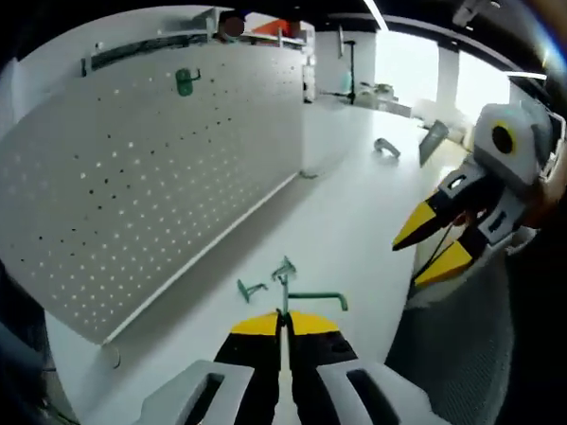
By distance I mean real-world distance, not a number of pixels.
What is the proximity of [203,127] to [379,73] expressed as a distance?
5340 mm

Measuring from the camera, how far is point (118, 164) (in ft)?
0.628

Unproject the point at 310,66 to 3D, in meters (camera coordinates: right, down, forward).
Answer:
(0.623, -3.370, 3.738)

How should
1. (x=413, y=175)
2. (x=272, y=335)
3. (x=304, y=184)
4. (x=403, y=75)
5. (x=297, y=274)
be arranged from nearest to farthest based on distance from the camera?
(x=272, y=335) < (x=297, y=274) < (x=304, y=184) < (x=413, y=175) < (x=403, y=75)

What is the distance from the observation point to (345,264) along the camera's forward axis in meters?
0.356

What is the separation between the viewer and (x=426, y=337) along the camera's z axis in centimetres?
21.8

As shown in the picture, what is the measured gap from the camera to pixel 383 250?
1.223 feet

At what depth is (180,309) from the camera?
289mm

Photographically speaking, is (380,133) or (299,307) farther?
(380,133)

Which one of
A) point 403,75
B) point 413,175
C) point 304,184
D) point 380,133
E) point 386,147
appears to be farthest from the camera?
point 403,75

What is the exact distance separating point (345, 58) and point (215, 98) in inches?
199.87

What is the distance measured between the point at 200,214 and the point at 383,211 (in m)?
0.424

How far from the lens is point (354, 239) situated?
40.1 centimetres

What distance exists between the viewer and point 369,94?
2.787 metres

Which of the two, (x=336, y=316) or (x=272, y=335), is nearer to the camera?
(x=272, y=335)

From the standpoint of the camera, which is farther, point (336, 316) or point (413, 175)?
point (413, 175)

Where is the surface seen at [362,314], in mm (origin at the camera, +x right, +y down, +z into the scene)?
(127, 162, 275)

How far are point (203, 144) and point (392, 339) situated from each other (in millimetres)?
438

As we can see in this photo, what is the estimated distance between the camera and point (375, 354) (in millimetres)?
220

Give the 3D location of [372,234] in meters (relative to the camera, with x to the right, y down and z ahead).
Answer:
(0.195, 0.047, 0.409)

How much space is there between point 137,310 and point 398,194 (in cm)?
69.8

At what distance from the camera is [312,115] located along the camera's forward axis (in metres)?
1.269

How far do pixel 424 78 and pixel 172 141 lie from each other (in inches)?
222.08
